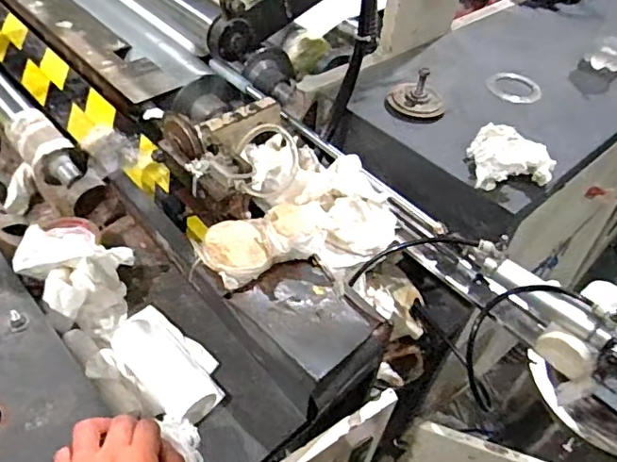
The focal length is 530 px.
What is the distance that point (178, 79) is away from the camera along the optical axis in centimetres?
93.6

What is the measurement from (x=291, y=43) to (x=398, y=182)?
398mm

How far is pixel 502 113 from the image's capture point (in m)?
0.914

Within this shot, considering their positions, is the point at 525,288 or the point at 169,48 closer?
the point at 525,288

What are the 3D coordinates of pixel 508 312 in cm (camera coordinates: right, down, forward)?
(28.1, 11.4, 74.0)

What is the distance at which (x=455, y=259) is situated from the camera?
766 mm

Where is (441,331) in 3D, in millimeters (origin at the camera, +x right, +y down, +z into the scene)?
(224, 169, 886)

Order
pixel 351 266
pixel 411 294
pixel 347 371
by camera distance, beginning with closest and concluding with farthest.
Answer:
pixel 347 371
pixel 351 266
pixel 411 294

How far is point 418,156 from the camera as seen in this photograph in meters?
0.852

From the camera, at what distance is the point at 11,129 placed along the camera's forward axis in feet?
2.699

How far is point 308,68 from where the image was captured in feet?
3.485

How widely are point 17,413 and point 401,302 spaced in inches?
22.48

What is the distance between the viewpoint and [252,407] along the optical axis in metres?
0.598

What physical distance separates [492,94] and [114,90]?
2.235 ft

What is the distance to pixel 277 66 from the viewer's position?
106.3 cm

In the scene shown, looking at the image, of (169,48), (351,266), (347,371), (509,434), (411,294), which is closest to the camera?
(347,371)

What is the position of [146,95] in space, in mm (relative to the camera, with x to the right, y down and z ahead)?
(-274, -229, 893)

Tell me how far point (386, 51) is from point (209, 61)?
1.117 feet

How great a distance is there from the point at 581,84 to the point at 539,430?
2.836ft

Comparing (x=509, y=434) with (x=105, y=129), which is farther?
(x=509, y=434)

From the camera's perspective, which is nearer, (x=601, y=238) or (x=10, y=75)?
(x=10, y=75)

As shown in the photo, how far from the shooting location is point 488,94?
96.4 centimetres
